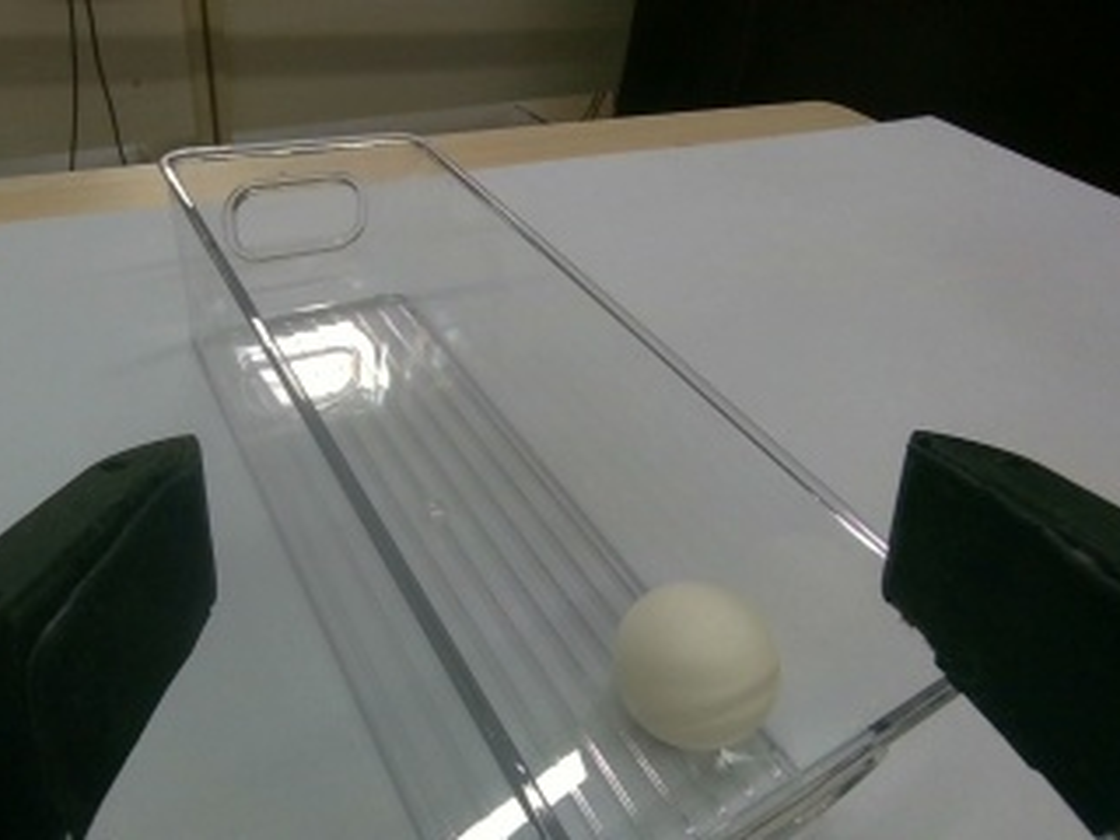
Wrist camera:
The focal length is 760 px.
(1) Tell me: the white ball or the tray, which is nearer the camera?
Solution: Going with the white ball.
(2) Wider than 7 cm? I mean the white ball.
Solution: no
